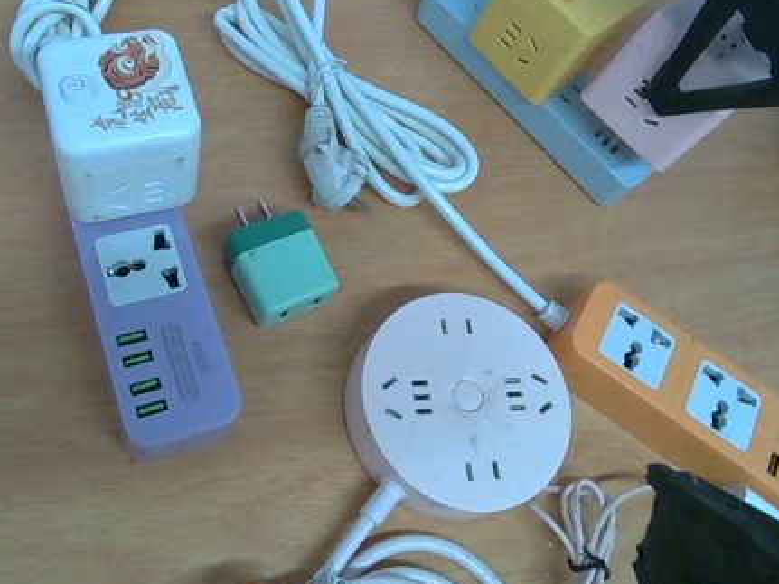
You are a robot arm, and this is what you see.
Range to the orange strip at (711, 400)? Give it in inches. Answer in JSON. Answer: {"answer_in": 13.4}
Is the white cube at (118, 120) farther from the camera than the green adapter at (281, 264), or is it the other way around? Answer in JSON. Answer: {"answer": "green adapter"}
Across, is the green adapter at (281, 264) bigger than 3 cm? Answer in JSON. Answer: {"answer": true}
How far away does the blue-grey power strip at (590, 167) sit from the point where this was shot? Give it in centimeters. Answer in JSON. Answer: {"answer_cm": 40.6}
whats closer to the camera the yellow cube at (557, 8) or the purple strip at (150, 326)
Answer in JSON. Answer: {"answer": "purple strip"}
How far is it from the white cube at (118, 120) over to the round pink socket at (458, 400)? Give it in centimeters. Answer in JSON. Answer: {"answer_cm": 18.8}
